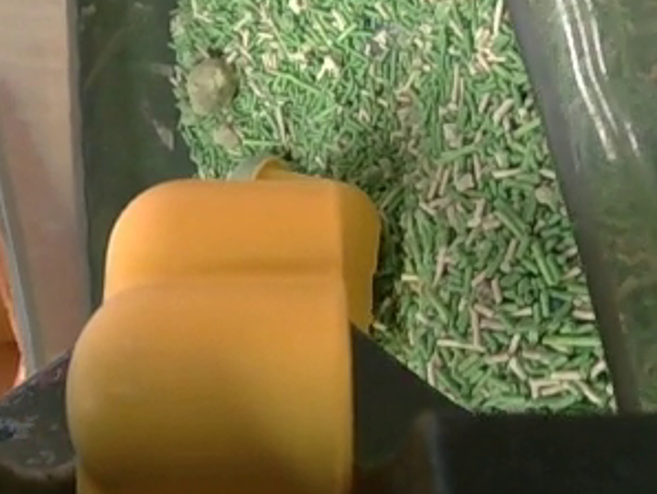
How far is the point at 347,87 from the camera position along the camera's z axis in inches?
10.26

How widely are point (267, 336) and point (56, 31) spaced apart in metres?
0.258

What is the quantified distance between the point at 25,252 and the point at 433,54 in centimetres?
13.6

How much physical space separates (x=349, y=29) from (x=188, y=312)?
0.208 meters

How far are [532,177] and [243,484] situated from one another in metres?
0.137

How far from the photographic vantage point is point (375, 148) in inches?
9.61

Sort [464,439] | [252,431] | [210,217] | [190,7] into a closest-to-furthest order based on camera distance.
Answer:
[464,439] → [252,431] → [210,217] → [190,7]

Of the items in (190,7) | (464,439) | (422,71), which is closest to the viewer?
(464,439)

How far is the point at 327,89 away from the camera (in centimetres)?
26.7

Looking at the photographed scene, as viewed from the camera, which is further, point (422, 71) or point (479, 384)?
point (422, 71)

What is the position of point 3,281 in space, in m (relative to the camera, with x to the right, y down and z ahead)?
(-0.171, 0.018, 0.446)

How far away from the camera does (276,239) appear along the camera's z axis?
80 mm

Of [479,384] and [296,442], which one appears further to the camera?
[479,384]

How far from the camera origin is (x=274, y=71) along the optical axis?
280 mm

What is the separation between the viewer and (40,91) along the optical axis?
27.9cm

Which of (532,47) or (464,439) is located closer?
(464,439)

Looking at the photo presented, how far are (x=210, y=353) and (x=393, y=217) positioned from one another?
0.166m

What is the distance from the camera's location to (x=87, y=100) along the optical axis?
0.966 ft

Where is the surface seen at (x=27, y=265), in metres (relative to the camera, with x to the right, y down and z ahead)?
(-0.093, 0.006, 0.262)

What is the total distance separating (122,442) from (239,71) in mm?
241

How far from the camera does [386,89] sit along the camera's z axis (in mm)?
248

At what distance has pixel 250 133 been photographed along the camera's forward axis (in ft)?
0.949

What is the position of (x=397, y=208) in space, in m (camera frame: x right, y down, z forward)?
(0.017, -0.010, 0.224)
